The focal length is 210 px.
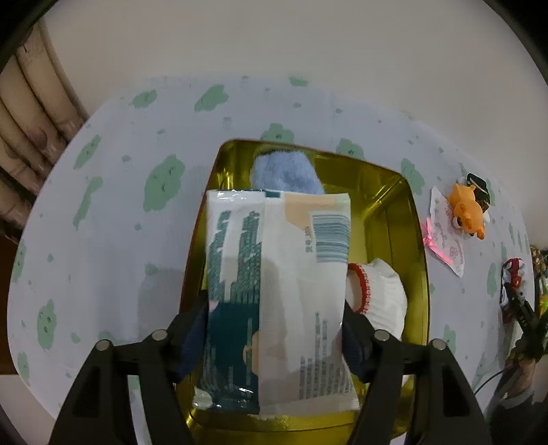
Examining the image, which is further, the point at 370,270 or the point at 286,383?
the point at 370,270

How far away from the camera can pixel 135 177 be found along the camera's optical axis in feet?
0.637

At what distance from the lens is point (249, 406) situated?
7.6cm

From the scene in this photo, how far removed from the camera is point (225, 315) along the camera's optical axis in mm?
92

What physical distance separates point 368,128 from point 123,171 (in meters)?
0.331

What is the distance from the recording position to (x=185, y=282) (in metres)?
0.115

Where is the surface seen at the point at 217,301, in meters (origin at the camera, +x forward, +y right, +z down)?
(0.094, -0.025, 0.031)

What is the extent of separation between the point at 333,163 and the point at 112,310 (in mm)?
240

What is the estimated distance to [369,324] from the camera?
0.083 metres

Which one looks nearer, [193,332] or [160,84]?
[193,332]

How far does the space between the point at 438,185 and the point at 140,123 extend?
0.443m

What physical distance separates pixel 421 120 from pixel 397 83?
3.65 inches

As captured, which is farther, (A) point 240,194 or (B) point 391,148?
(B) point 391,148

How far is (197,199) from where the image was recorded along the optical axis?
0.629 feet

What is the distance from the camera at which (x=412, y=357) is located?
0.061 metres

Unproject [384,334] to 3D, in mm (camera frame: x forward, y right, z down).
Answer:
(73, 48, 42)

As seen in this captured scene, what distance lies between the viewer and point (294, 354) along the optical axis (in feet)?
0.284

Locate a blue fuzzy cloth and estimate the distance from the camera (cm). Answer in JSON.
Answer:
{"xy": [286, 171], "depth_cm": 16.1}

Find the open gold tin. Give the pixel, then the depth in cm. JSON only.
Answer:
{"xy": [416, 240], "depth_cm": 14.8}
